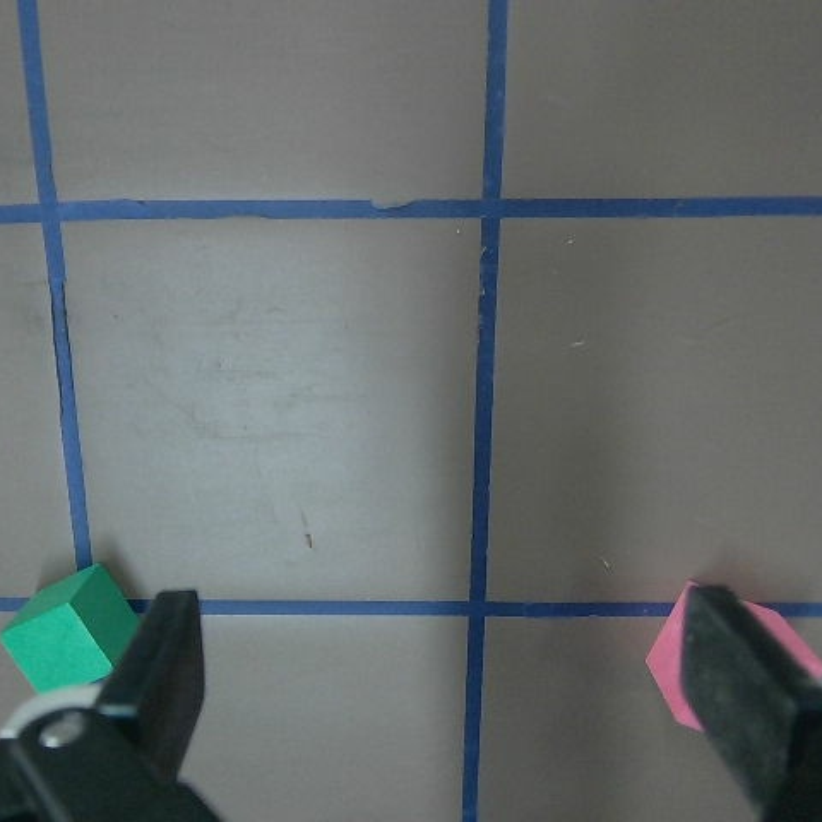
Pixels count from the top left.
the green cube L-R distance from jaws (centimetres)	left by 19.0
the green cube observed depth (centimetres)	43.9
